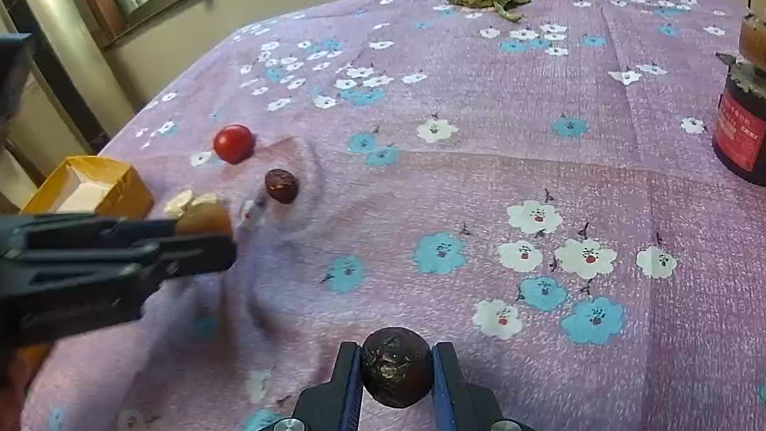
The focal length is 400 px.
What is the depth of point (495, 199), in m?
0.20
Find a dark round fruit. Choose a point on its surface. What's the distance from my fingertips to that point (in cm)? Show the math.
Where the fingertips would meet: at (393, 360), depth ≈ 12.9 cm
Dark round fruit: at (397, 366), depth ≈ 10.8 cm
Forward = object depth - fingertip depth = 10.8 - 12.9 = -2.1 cm
Right of the fingertips ≈ 0.1 cm
Down from the fingertips ≈ -0.4 cm
Total distance = √(forward² + right² + down²) = √((-2.1)² + 0.1² + (-0.4)²) = 2.1 cm
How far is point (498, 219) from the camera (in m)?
0.19
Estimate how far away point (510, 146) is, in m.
0.22
